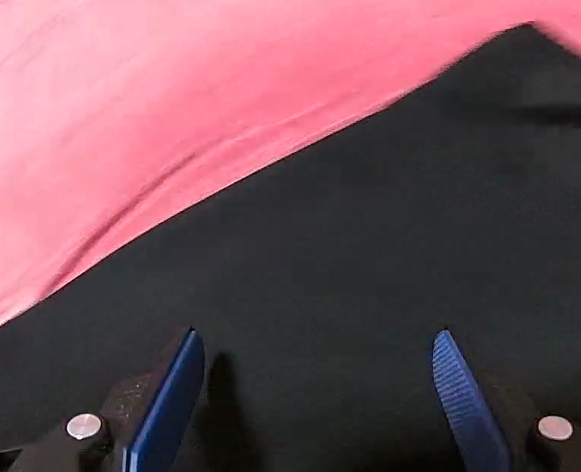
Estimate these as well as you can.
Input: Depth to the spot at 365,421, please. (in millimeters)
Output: That's 122 millimeters.
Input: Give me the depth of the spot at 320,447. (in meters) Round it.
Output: That's 0.12 meters.
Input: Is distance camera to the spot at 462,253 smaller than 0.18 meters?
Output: yes
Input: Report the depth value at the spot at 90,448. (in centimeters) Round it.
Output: The spot at 90,448 sits about 7 centimeters away.
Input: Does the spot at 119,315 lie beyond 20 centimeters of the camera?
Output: no
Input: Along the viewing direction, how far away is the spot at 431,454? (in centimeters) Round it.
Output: Maybe 11 centimeters.
